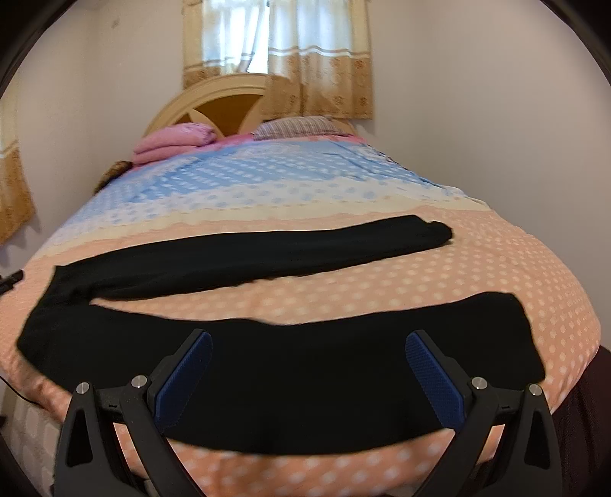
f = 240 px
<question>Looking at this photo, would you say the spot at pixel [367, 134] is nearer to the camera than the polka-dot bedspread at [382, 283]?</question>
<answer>no</answer>
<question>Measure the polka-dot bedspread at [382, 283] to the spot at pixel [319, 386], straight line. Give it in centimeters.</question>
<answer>13.9</answer>
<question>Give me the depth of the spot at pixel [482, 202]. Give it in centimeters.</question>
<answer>46.5</answer>
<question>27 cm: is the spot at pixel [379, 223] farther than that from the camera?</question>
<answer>yes</answer>
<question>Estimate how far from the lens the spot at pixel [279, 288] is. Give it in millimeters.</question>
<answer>276</answer>
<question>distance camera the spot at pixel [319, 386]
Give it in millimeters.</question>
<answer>172</answer>
